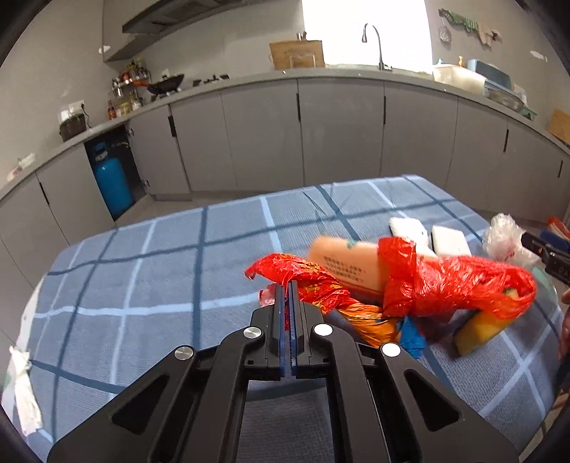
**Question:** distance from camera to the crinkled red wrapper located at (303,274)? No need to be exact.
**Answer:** 13 cm

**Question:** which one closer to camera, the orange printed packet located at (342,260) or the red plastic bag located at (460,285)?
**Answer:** the red plastic bag

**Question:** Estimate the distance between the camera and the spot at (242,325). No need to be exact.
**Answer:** 20 cm

